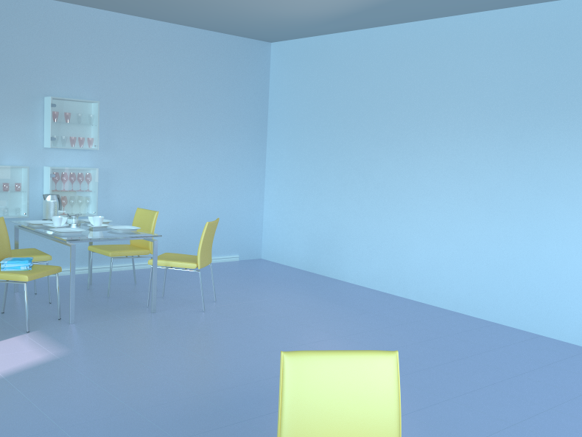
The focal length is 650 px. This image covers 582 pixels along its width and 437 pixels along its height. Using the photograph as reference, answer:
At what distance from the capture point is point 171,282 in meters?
6.11

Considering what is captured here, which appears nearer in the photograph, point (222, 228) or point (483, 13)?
point (483, 13)

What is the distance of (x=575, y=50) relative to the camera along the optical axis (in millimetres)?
4740

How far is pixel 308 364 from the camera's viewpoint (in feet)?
6.00

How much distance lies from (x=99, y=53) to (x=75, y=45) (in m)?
0.24

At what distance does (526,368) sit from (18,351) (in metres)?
3.10

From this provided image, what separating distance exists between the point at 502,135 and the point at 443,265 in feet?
3.94

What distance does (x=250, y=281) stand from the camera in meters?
6.33

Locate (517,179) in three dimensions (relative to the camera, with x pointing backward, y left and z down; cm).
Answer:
(-498, -174, -30)

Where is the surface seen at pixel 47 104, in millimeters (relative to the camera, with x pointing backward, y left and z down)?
(-5875, 2167, -1017)

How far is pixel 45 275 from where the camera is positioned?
14.6 feet

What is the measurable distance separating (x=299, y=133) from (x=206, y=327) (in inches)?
122

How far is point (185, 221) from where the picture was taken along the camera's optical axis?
276 inches

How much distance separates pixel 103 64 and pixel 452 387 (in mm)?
4460

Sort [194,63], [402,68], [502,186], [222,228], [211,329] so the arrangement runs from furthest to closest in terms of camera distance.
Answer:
1. [222,228]
2. [194,63]
3. [402,68]
4. [502,186]
5. [211,329]

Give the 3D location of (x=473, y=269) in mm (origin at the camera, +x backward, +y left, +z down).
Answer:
(-5321, -1495, 417)

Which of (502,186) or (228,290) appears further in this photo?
(228,290)

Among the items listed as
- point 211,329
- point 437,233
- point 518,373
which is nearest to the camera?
point 518,373

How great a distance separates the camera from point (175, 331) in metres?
4.49

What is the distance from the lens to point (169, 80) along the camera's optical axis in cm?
672

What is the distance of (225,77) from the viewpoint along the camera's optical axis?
715cm

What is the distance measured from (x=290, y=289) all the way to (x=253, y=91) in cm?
255

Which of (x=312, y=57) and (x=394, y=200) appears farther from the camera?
(x=312, y=57)
